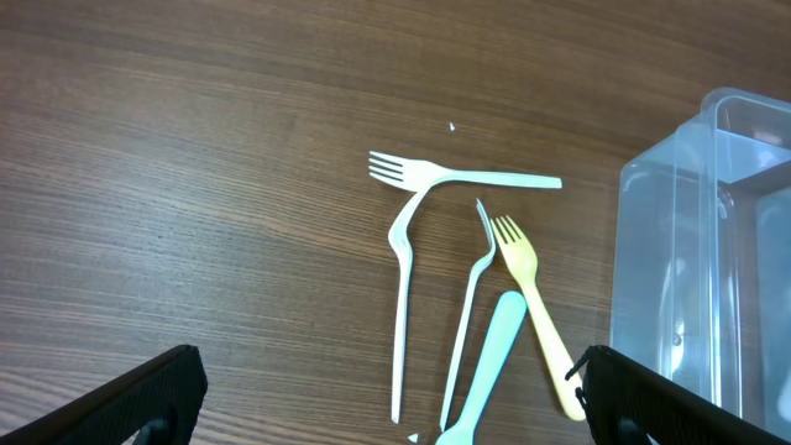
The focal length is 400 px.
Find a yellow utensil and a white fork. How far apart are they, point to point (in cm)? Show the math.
Yellow utensil: at (517, 251), depth ≈ 31.5 cm
White fork: at (413, 174), depth ≈ 32.4 cm
Difference across the image ≈ 10.2 cm
Depth difference = 32.4 - 31.5 = 0.9 cm
Distance = √(difference across the image² + depth difference²) = √(10.2² + 0.9²) = 10.2 cm
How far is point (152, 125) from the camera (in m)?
0.31
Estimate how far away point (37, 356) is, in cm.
25.6
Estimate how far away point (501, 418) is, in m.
0.29
